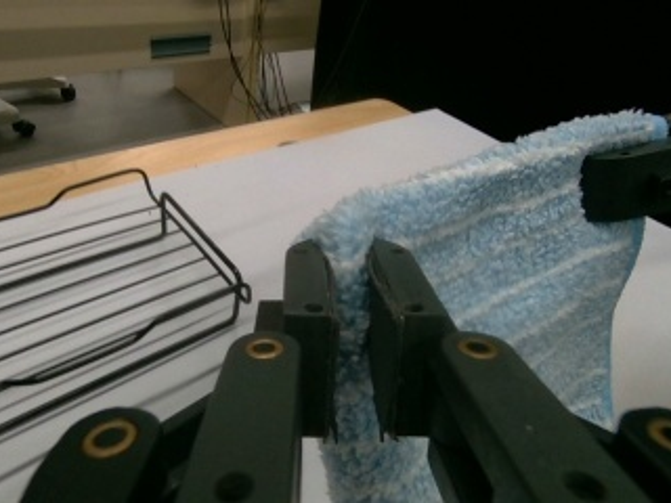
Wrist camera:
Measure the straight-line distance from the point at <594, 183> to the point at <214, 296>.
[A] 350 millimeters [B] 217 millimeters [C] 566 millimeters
B

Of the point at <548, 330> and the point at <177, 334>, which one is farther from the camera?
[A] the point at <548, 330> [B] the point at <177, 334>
B

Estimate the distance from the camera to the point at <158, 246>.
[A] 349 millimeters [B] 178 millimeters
A

